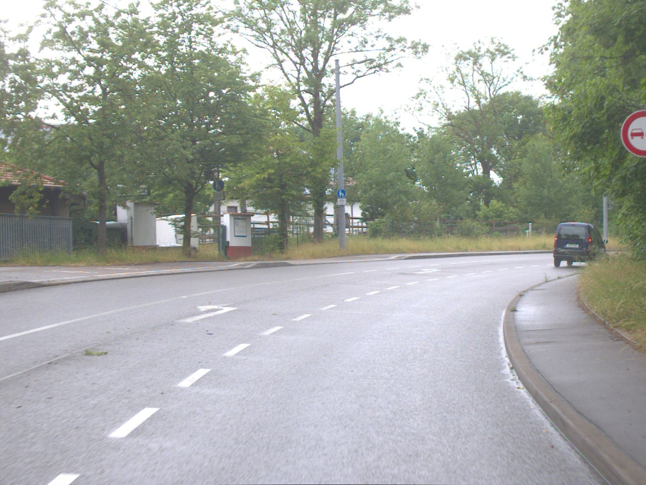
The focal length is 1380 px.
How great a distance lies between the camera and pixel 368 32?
6377 cm

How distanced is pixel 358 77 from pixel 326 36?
853 cm

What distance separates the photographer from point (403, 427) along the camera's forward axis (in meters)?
10.5

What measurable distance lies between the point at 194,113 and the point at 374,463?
3794 centimetres

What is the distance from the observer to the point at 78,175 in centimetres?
4014

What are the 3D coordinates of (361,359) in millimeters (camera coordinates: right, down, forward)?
(431, 1316, 15623)

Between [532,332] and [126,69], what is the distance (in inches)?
1069

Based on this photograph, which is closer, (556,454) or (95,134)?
(556,454)

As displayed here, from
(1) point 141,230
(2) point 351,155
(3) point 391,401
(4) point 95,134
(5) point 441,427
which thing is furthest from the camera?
(2) point 351,155

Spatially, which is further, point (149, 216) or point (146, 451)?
point (149, 216)

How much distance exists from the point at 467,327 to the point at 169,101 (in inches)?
884

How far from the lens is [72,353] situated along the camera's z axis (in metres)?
15.2

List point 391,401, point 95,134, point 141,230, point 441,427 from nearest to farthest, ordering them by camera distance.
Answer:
point 441,427, point 391,401, point 95,134, point 141,230

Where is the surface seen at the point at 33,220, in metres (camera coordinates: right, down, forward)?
(-8.86, -0.68, 42.39)

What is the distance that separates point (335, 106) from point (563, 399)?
55895mm

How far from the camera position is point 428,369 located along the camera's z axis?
14.8m

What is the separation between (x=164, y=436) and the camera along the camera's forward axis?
979 centimetres

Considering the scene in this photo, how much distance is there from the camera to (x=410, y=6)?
66355 millimetres

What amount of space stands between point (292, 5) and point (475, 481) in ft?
181

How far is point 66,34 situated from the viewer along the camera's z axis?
40938mm

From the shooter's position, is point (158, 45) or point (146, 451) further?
point (158, 45)

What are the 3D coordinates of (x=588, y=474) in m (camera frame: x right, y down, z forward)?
(1.65, 1.43, 8.61)

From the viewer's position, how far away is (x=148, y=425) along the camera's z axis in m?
10.4
